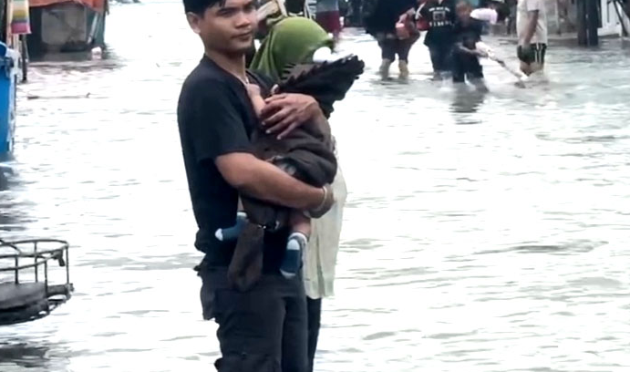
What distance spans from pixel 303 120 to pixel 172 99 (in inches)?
641

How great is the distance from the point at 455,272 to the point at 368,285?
523 millimetres

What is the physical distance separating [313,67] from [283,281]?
67 centimetres

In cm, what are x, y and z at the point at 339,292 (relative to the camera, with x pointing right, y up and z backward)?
(12, -51, -933)

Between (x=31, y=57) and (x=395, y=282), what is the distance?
22864 millimetres

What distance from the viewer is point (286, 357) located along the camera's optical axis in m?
6.19

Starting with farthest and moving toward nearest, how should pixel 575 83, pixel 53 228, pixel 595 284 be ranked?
pixel 575 83, pixel 53 228, pixel 595 284

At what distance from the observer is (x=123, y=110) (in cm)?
2056

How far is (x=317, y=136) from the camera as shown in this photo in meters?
5.91

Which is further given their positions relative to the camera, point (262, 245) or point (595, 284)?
point (595, 284)

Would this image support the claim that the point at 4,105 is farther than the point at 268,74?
Yes

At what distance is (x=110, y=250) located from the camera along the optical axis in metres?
10.8

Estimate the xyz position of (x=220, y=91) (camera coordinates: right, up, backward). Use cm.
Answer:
(-28, 28, -580)

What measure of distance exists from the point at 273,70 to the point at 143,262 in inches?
153

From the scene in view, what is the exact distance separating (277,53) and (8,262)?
392 centimetres

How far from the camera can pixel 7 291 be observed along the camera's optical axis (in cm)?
804

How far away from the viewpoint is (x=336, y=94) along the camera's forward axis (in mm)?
6086

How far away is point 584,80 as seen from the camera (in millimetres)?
23262

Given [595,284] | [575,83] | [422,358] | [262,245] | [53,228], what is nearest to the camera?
[262,245]

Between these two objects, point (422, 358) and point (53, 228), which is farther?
point (53, 228)

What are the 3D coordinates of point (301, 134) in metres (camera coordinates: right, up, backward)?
(-0.04, 0.15, -5.87)

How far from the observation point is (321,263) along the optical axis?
625 centimetres

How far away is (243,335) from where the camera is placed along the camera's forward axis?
19.4 ft
